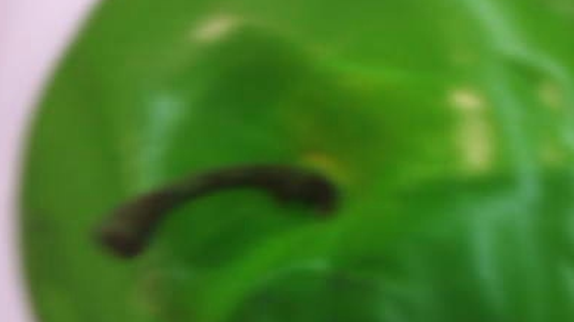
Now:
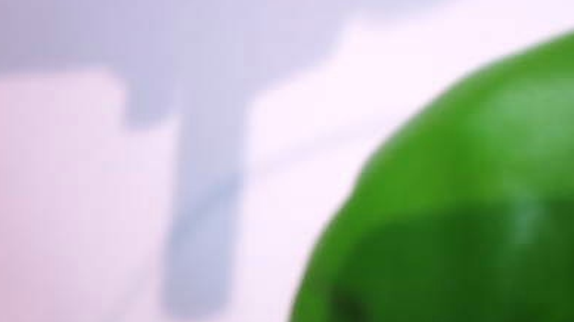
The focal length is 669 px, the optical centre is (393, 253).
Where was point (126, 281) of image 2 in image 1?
out of view
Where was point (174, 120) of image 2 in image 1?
out of view
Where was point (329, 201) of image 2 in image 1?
out of view
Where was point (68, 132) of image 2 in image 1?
out of view
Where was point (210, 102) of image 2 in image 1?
out of view
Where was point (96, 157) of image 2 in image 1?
out of view
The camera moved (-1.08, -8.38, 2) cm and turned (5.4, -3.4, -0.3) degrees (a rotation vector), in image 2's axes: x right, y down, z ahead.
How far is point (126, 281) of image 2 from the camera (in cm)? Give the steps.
Match in image 1: out of view, so can't triangulate
Estimated depth ≈ 16.4 cm
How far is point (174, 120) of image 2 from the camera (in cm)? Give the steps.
Match in image 1: out of view, so can't triangulate
Estimated depth ≈ 16.8 cm
